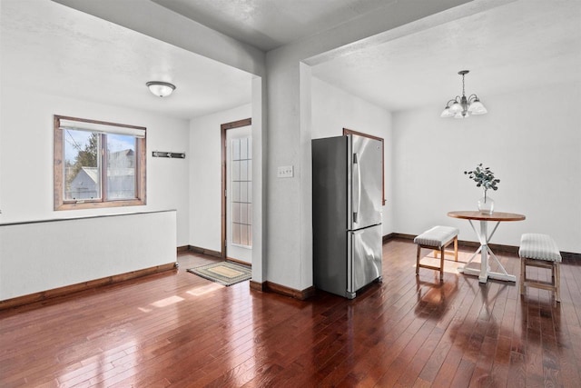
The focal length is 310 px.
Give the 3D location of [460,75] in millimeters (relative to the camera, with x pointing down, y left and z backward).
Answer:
(-1646, -2375, -4305)

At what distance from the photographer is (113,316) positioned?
9.50ft

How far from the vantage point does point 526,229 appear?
518cm

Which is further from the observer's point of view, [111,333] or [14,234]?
[14,234]

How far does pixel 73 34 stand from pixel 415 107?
5.60 m

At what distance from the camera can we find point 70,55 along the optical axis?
2977 mm

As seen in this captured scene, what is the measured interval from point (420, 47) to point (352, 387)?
333cm

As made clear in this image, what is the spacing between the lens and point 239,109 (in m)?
4.91

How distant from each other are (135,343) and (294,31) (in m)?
3.09

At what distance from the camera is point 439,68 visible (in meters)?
4.01

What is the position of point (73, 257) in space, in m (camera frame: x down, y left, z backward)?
(0.73, 2.49, -3.53)

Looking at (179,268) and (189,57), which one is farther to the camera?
(179,268)

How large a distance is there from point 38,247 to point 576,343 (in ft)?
16.3

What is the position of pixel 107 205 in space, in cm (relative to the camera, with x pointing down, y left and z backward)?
(18, 285, -480)

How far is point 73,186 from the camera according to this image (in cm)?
451

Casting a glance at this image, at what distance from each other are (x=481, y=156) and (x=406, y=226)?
1921mm

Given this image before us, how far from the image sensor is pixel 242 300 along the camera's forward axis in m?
3.27

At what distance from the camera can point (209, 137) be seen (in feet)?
17.9

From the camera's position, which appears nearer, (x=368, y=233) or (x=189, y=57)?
(x=189, y=57)

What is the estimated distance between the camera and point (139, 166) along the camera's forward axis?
17.1 ft

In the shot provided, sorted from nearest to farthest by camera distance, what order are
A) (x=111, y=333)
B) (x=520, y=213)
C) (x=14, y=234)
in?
(x=111, y=333)
(x=14, y=234)
(x=520, y=213)

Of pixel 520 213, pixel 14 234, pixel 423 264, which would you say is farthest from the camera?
pixel 520 213

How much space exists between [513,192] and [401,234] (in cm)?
212
